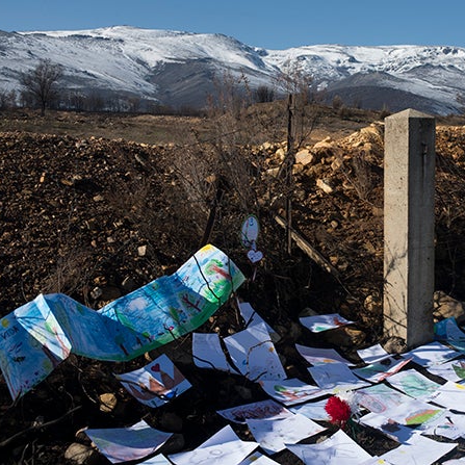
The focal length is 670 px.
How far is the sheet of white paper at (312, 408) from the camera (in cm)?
398.6
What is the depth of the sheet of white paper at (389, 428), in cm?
378.0
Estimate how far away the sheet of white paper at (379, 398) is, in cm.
411.7
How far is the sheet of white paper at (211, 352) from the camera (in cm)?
438.7
